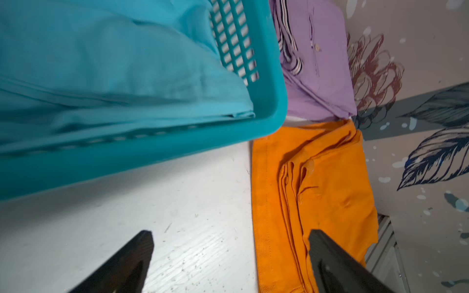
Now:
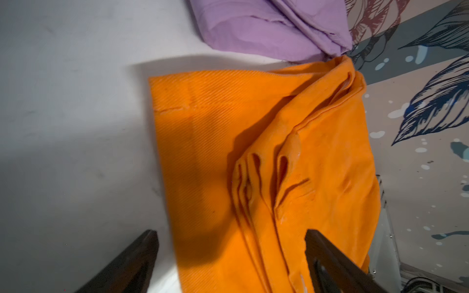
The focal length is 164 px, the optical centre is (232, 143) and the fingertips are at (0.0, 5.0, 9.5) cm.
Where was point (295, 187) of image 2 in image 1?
[309, 188]
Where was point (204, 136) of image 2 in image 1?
[271, 151]
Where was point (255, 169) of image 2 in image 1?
[291, 169]
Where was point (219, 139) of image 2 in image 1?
[276, 153]
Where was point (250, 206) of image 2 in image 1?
[286, 188]
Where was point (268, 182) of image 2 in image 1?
[296, 179]
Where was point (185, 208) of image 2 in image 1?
[258, 181]
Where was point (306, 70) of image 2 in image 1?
[321, 126]
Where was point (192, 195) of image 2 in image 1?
[262, 175]
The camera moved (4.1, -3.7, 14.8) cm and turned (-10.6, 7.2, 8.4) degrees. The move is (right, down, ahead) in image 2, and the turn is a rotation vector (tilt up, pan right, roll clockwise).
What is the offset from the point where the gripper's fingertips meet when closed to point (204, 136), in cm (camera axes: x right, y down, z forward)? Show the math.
Same point in image 1: (271, 151)
Lens distortion: small
Without the rotation = (271, 151) rotated by (10.6, -7.2, -8.4) degrees = (249, 116)
Parallax in x = 249 − 204 = 45 px
Pixels from centre = 249 − 232 = 17 px
Depth = (focal length × move right − pixels from centre × move ahead) / parallax = (164 × 4.1 − 17 × 14.8) / 45 = (672.4 − 251.6) / 45 = 420.8 / 45 = 9.4 cm
Right of the camera = (x − centre x) × depth / focal length = (204 − 232) × 9.4 / 164 = -1.6 cm
Down from the camera = (y − centre y) × depth / focal length = (136 − 143) × 9.4 / 164 = -0.4 cm
From the fingertips = (right, down, depth) − fingertips = (-1.6, -0.4, 9.4) − (0.0, 5.0, 9.5) = (-1.6, -5.4, -0.1) cm
Would the fingertips close on that exact spot? no
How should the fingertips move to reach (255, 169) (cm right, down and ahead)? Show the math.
Same point in image 1: (291, 169)
Lens distortion: small
Without the rotation = (291, 169) rotated by (10.6, -7.2, -8.4) degrees = (269, 131)
Parallax in y = 131 − 169 = -38 px
Pixels from centre = 131 − 143 = -12 px
Depth = (focal length × move down − pixels from centre × move ahead) / parallax = (164 × (-3.7) − (-12) × 14.8) / (-38) = (-606.8 − (-177.6)) / (-38) = -429.2 / (-38) = 11.3 cm
Right of the camera = (x − centre x) × depth / focal length = (255 − 232) × 11.3 / 164 = 1.6 cm
Down from the camera = (y − centre y) × depth / focal length = (169 − 143) × 11.3 / 164 = 1.8 cm
From the fingertips = (right, down, depth) − fingertips = (1.6, 1.8, 11.3) − (0.0, 5.0, 9.5) = (1.6, -3.2, 1.8) cm
Would the fingertips close on that exact spot? no
